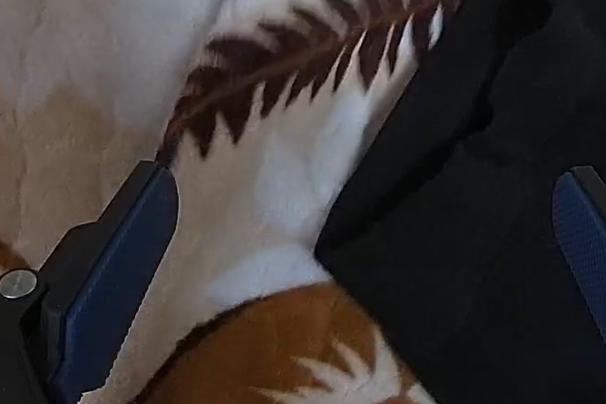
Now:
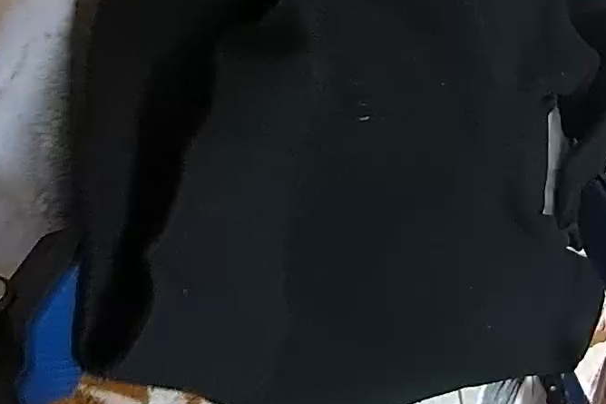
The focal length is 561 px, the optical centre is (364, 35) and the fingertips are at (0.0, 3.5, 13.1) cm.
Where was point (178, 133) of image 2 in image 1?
[406, 190]
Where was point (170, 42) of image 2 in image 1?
[424, 141]
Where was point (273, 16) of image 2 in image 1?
[487, 133]
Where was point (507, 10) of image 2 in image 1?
out of view
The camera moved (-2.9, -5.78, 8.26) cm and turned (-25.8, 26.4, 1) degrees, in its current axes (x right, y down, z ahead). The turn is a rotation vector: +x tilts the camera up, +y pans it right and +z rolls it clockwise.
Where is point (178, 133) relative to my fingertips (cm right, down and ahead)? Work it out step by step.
Match in image 1: (406, 190)
Lens distortion: small
With the camera's turn undone = (406, 190) rotated by (25.8, -26.4, -1) degrees = (134, -69)
Shift in y = -69 − 133 = -202 px
Pixels from centre = -69 − 35 = -104 px
Depth = (focal length × move down − pixels from centre × move ahead) / shift = (561 × (-5.78) − (-104) × 8.26) / (-202) = (-3242.58 − (-859.04)) / (-202) = -2383.54 / (-202) = 11.8 cm
Right of the camera ≈ -4.1 cm
Down from the camera ≈ 2.2 cm
From the fingertips = (right, down, depth) − fingertips = (-4.1, 2.2, 11.8) − (0.0, 3.5, 13.1) = (-4.1, -1.3, -1.3) cm
Between the fingers? maybe
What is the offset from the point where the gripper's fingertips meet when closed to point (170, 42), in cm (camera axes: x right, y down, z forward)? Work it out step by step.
Match in image 1: (424, 141)
Lens distortion: small
With the camera's turn undone = (424, 141) rotated by (25.8, -26.4, -1) degrees = (150, -121)
Shift in y = -121 − 42 = -163 px
Pixels from centre = -121 − 35 = -156 px
Depth = (focal length × move down − pixels from centre × move ahead) / shift = (561 × (-5.78) − (-156) × 8.26) / (-163) = (-3242.58 − (-1288.56)) / (-163) = -1954.02 / (-163) = 12.0 cm
Right of the camera ≈ -4.3 cm
Down from the camera ≈ 0.1 cm
From the fingertips = (right, down, depth) − fingertips = (-4.3, 0.1, 12.0) − (0.0, 3.5, 13.1) = (-4.3, -3.4, -1.1) cm
Between the fingers? no
